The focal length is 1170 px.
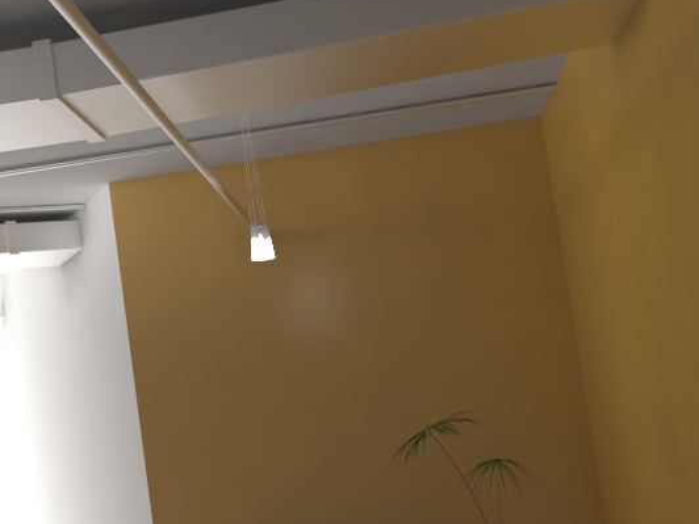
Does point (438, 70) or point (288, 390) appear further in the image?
point (288, 390)

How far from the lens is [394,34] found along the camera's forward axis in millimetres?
6433

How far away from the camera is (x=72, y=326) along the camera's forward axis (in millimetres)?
12430

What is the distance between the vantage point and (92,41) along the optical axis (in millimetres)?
4975

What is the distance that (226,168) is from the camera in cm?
1084

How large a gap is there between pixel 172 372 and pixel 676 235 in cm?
553

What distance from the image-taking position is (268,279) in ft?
35.1

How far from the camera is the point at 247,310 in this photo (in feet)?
35.0

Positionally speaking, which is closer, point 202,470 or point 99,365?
point 202,470

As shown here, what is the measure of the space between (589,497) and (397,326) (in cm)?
229

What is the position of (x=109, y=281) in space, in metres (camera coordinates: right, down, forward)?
(-2.29, 0.19, 11.09)

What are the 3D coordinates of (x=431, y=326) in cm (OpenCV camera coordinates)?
(74, 59, 1057)

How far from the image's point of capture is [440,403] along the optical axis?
10.5 m

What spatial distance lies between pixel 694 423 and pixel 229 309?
16.8 feet

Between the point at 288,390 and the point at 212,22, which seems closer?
the point at 212,22

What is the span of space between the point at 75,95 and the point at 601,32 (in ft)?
10.2

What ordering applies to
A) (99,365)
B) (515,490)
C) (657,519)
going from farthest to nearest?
(99,365) → (515,490) → (657,519)

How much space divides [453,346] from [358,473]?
4.73 feet

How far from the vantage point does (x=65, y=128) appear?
711 centimetres

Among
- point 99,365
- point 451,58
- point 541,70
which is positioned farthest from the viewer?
point 99,365

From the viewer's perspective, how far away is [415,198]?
1072cm

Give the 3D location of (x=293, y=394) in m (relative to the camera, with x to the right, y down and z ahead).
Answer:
(-0.51, 1.21, 10.55)

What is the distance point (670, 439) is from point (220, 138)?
14.7 ft
